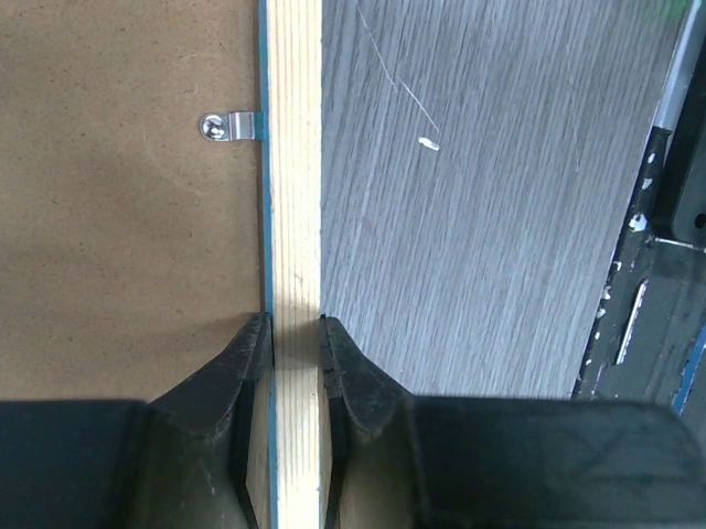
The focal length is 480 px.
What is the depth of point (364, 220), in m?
0.162
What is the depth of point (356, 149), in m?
0.156
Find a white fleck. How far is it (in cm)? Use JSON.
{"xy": [639, 220], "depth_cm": 19.5}
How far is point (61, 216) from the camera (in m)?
0.128
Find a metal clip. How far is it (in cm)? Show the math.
Pixel: (236, 126)
Opposite edges: (200, 126), (261, 126)
Apparent size = 261 - 200 = 61 px
Actual size ~ 1.8 cm
Depth = focal length * actual size / apparent size = 480 * 1.8 / 61 = 14.2 cm
